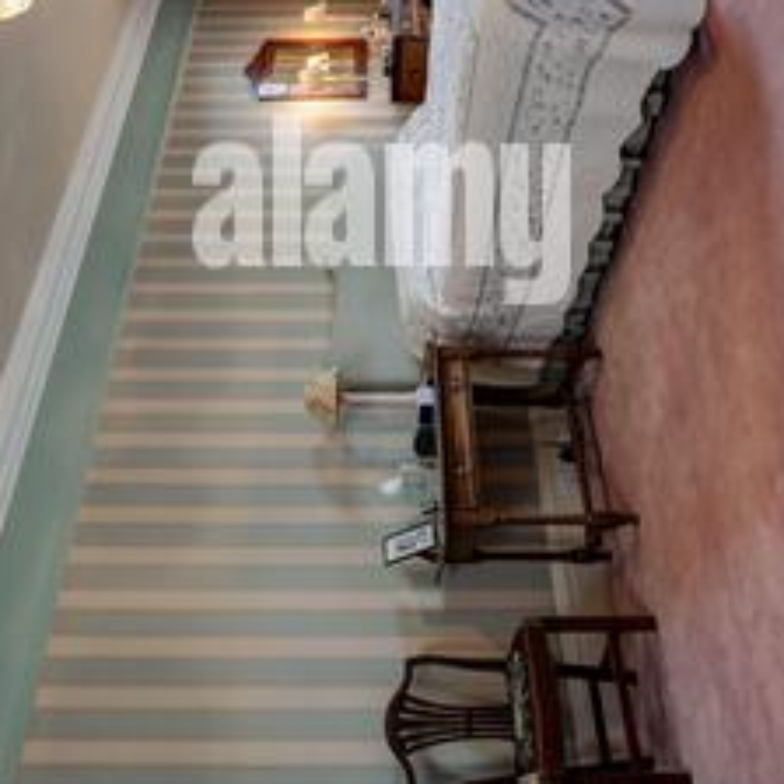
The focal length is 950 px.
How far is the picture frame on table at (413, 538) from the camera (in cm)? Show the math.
Opposite edges: (381, 540), (438, 539)
Physical size: about 18.6 cm
Size in pixels = sqrt((438 - 381)^2 + (540 - 539)^2) = 57 px
Depth = focal length * physical size / size in pixels = 950 * 18.6 / 57 = 310.0 cm
